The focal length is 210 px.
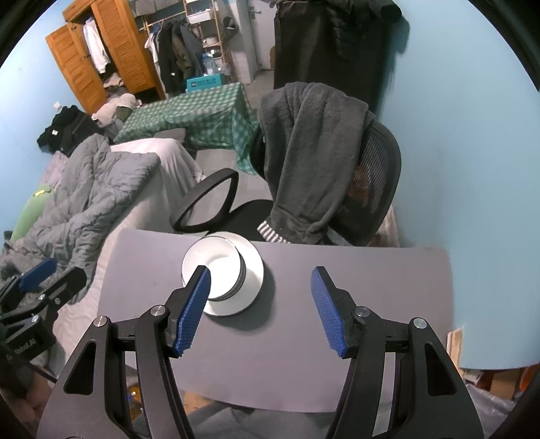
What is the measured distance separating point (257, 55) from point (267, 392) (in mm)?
2974

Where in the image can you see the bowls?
(212, 266)

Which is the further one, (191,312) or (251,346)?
(251,346)

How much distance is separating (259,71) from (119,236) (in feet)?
8.841

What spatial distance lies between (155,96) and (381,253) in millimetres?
2405

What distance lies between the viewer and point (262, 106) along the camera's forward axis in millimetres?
466

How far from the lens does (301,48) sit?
618 mm

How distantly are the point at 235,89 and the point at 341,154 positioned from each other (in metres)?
1.329

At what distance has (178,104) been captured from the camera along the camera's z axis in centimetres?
139.9

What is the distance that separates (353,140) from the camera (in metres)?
0.386

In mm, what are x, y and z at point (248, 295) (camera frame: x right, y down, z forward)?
(-23, 137, 359)

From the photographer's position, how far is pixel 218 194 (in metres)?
1.359

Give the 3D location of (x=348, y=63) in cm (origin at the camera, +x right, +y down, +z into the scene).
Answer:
(35.7, -63.6, 61.8)

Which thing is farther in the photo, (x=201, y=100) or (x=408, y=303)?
(x=201, y=100)

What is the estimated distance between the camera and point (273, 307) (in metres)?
0.392

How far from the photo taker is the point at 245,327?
0.378 m

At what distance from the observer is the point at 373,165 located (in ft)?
1.293

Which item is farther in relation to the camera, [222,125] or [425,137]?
[222,125]
